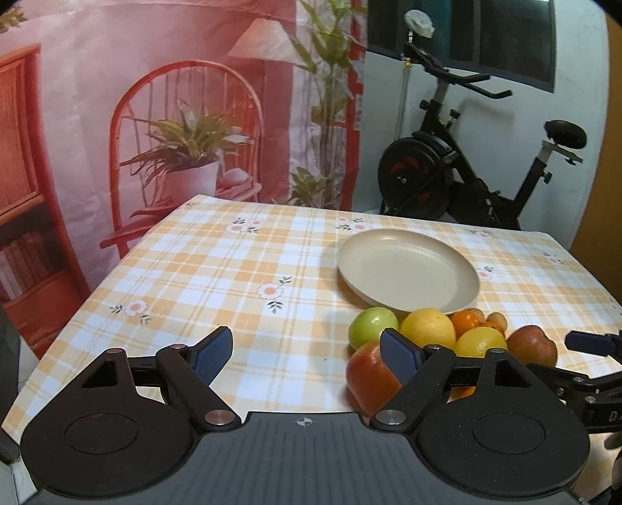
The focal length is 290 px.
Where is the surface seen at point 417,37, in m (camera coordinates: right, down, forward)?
(0.707, -1.406, 1.294)

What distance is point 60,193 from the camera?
39.0cm

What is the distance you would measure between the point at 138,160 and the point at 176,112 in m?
0.129

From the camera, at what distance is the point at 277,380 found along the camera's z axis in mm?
243

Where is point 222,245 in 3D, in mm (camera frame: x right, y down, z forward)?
(-124, -27, 432)

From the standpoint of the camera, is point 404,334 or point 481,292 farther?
point 481,292

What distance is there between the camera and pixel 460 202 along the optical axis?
1.254 metres

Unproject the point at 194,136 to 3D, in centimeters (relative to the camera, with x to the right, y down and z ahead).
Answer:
(-24.5, -28.4, 57.7)

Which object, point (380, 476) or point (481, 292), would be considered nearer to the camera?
point (380, 476)

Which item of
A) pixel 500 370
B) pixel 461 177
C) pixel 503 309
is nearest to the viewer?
pixel 500 370

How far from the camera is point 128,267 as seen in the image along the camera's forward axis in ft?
1.213

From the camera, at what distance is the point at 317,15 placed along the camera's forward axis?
63.8cm

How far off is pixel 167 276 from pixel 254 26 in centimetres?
62.7

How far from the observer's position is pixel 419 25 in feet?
3.899

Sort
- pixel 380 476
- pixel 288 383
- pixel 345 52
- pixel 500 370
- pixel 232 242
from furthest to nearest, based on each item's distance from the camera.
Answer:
pixel 345 52
pixel 232 242
pixel 288 383
pixel 500 370
pixel 380 476

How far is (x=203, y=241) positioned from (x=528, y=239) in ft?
2.216

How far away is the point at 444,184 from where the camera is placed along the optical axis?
4.140 feet

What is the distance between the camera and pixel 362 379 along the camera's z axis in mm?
201

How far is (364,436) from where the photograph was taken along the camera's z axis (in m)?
0.053

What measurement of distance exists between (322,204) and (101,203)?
740mm

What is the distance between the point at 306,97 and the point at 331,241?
56.8 cm

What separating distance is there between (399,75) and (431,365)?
1839mm
